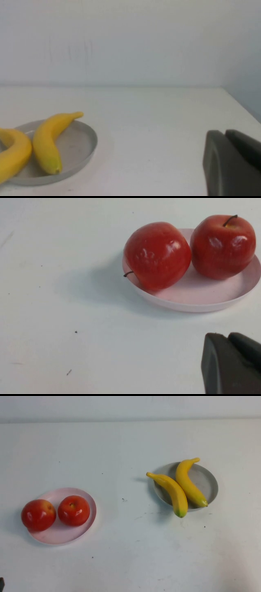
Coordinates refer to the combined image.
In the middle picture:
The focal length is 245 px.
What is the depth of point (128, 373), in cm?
24.3
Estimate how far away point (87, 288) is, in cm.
34.4
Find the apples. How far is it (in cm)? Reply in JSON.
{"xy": [157, 255], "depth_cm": 26.5}
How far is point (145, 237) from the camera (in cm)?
27.1
